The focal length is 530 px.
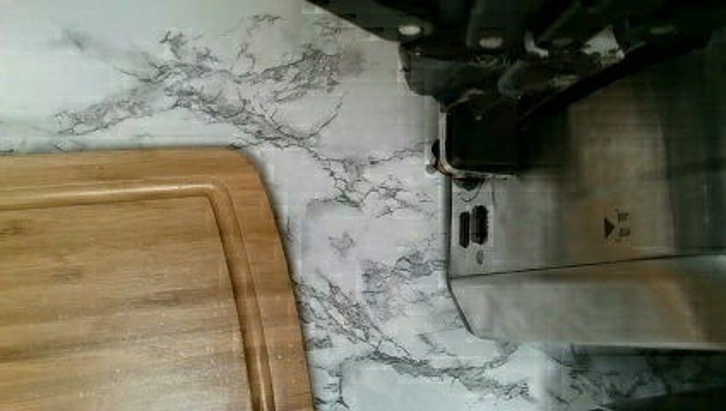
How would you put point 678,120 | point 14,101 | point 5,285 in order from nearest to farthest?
point 678,120 < point 5,285 < point 14,101

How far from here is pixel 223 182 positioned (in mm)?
248

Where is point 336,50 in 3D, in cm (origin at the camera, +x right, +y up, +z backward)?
(-1.9, 8.2, -29.0)

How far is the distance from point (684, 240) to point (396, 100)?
18.8cm

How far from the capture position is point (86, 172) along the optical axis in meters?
0.235

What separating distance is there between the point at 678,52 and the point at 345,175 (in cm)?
17.4

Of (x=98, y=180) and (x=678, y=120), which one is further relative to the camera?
(x=98, y=180)

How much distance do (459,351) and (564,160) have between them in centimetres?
14.2

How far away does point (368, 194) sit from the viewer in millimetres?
280

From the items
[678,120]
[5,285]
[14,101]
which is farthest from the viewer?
[14,101]

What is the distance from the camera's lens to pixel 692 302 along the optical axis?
12.8 centimetres

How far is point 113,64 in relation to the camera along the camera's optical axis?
10.43 inches

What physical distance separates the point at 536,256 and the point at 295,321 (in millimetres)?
116

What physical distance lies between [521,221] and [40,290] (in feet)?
0.651

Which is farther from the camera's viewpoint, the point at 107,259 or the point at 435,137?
the point at 435,137

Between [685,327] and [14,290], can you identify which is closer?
[685,327]

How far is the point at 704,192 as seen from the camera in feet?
0.411

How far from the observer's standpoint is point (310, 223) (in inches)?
10.66

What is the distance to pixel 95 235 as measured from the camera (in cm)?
23.1

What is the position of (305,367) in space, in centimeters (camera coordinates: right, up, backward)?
(-3.0, -7.6, -23.9)

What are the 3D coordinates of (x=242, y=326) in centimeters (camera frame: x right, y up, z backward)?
(-5.8, -5.7, -23.9)

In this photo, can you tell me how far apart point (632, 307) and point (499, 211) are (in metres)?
0.073

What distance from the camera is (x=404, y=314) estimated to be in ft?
0.893
